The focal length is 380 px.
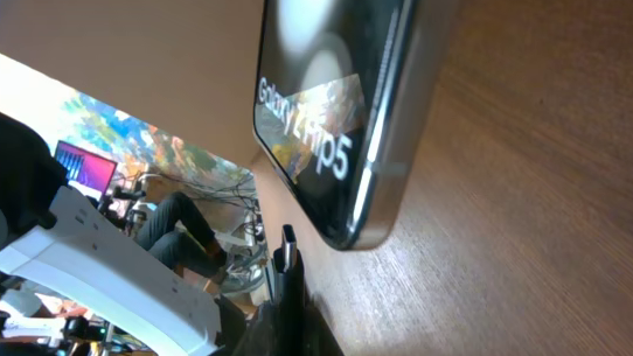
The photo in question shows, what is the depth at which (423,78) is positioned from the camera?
0.048m

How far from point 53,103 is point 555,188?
2389 mm

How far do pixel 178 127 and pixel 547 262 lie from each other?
69.8 cm

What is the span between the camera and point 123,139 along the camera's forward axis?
2174mm

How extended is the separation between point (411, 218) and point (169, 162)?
2137 millimetres

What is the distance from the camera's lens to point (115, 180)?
2057 millimetres

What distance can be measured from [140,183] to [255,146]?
1.500 metres

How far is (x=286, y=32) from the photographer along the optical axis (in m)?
0.085

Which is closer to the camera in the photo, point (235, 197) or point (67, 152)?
point (67, 152)

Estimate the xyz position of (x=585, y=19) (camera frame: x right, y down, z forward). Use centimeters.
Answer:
(23.8, -14.1, 34.9)

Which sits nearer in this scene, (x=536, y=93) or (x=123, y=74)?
(x=536, y=93)

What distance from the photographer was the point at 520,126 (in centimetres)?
36.0

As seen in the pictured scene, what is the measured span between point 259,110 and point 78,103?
93.36 inches

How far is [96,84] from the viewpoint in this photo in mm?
682

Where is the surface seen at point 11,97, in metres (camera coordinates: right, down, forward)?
(-1.628, -0.431, 1.926)

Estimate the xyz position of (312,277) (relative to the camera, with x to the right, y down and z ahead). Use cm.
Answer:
(-0.6, 13.9, 53.0)

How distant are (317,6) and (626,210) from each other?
0.976 ft

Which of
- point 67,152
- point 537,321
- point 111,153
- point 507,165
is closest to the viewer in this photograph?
point 537,321

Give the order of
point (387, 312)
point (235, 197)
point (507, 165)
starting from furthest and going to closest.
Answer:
1. point (235, 197)
2. point (387, 312)
3. point (507, 165)

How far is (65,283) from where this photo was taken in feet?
0.877

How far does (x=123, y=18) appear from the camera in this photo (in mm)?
647

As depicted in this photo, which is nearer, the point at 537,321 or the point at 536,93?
the point at 537,321

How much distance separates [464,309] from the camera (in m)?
0.334
